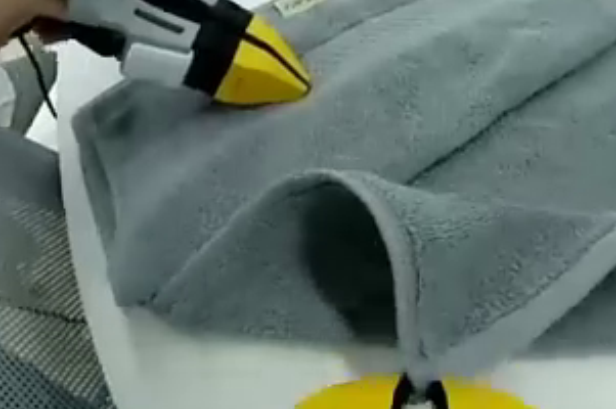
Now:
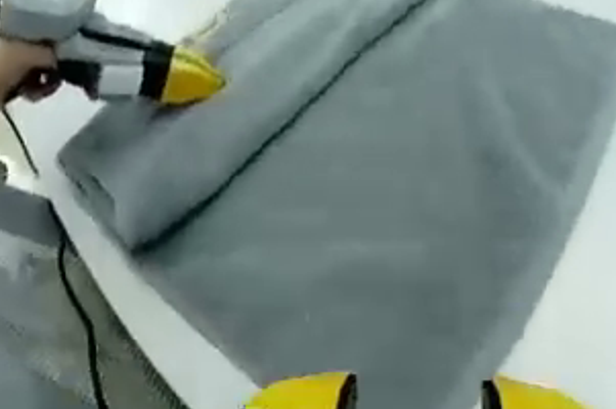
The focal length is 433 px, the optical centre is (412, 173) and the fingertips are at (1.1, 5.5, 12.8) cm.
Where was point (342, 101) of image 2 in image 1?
[479, 169]
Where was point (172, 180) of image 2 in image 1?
[205, 216]
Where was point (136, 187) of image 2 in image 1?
[153, 208]
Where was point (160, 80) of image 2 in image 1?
[218, 70]
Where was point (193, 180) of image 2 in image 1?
[234, 225]
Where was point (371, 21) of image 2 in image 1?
[533, 68]
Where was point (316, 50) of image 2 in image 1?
[449, 83]
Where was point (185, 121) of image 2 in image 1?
[242, 133]
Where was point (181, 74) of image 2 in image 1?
[247, 70]
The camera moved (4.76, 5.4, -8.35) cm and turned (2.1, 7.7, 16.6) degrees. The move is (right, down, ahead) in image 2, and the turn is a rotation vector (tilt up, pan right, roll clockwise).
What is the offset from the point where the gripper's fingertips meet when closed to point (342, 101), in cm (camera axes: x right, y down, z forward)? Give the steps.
Match in image 1: (479, 169)
Lens distortion: small
Without the rotation = (479, 169) rotated by (-2.1, -7.7, -16.6) degrees = (419, 174)
Shift in x = 419 − 342 = 77 px
Pixels from centre = 419 − 412 = 7 px
Depth = (focal length × move right − pixels from centre × move ahead) / shift = (433 × 4.76 − 7 × (-8.35)) / 77 = (2061.08 − (-58.45)) / 77 = 2119.53 / 77 = 27.5 cm
Right of the camera = (x − centre x) × depth / focal length = (342 − 412) × 27.5 / 433 = -4.4 cm
Down from the camera = (y − centre y) × depth / focal length = (101 − 173) × 27.5 / 433 = -4.6 cm
From the fingertips = (right, down, depth) − fingertips = (-4.4, -4.6, 27.5) − (1.1, 5.5, 12.8) = (-5.5, -10.1, 14.7) cm
Between the fingers? no
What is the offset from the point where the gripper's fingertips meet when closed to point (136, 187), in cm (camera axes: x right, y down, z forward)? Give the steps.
Match in image 1: (153, 208)
Lens distortion: too large to triangulate
Estimated depth ≈ 24.1 cm
Right of the camera ≈ -18.0 cm
Down from the camera ≈ 0.9 cm
From the fingertips = (right, down, depth) − fingertips = (-18.0, 0.9, 24.1) − (1.1, 5.5, 12.8) = (-19.1, -4.6, 11.3) cm
Between the fingers? no
